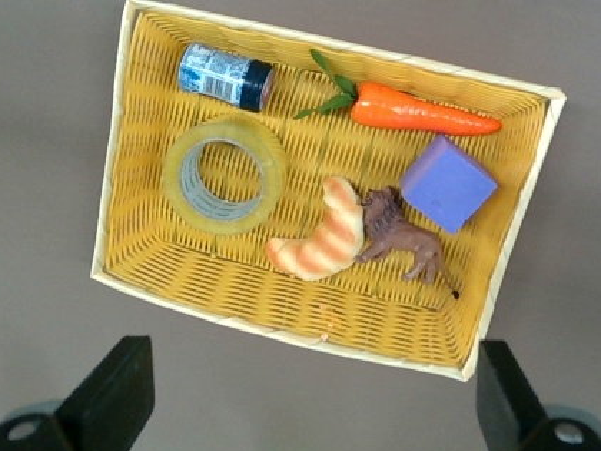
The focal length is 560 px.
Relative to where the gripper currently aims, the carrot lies 0.033 m to the right and 0.061 m up.
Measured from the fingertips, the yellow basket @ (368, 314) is 0.419 m away.
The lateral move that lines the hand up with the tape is 0.133 m to the left.
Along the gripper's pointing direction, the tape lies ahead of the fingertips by 0.372 m.
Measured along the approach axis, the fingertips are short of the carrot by 0.360 m.
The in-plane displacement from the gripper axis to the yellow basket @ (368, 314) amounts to 0.026 m to the right and 0.153 m down.
